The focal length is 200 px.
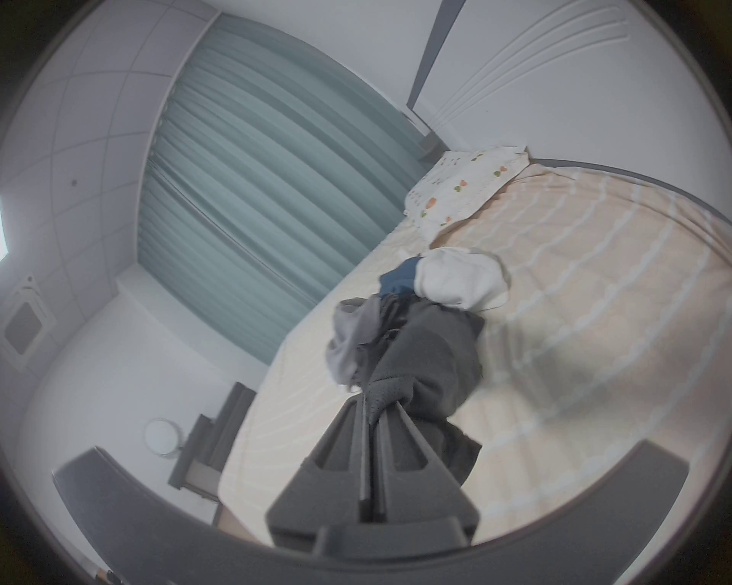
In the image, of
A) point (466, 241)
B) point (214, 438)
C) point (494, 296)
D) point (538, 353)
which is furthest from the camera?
point (214, 438)

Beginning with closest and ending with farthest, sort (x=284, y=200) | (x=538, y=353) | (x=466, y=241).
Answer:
(x=538, y=353), (x=466, y=241), (x=284, y=200)

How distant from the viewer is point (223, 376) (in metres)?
2.327

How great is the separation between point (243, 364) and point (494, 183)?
3.274m

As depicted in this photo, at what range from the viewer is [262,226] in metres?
1.579

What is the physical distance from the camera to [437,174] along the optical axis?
0.818 metres

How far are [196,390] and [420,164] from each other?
366.9 cm

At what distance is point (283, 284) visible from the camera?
1.908 meters

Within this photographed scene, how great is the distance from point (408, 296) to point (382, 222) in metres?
1.197

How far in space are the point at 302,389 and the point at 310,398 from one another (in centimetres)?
12.6

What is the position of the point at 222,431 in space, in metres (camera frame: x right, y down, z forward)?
(-1.738, 1.694, 1.764)

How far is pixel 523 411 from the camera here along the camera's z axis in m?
0.173

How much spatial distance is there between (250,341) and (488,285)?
9.703ft

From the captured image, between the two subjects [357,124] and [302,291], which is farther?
[302,291]

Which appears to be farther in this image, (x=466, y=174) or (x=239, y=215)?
(x=239, y=215)

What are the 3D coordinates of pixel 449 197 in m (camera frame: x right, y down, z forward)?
(0.259, -0.291, 0.544)

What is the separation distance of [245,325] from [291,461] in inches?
90.55

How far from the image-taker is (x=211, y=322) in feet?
7.835

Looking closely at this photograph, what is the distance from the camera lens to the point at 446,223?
544 mm

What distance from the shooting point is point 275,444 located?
1.964 feet

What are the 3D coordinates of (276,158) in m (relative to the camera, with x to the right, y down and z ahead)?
(-0.681, -1.027, 1.255)

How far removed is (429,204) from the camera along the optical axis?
605 mm
